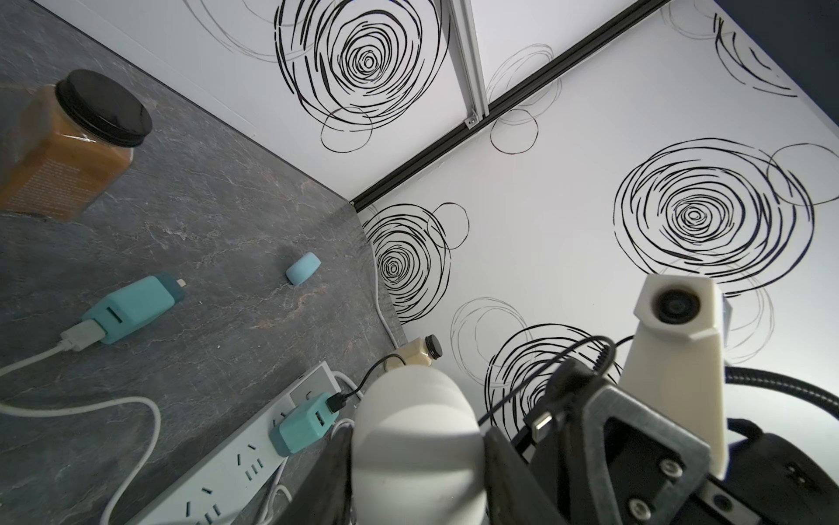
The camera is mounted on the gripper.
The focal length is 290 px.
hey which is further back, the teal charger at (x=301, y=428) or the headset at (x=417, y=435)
the teal charger
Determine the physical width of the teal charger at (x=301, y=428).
approx. 33 mm
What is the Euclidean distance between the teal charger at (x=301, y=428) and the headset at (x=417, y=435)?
approx. 216 mm
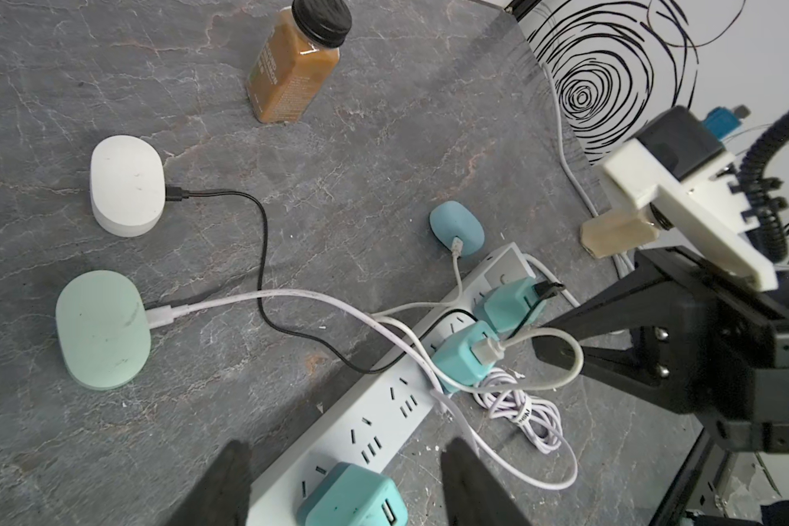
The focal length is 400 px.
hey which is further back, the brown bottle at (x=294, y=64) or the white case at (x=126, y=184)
the brown bottle
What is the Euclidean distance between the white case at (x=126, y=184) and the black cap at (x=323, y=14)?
approx. 167 mm
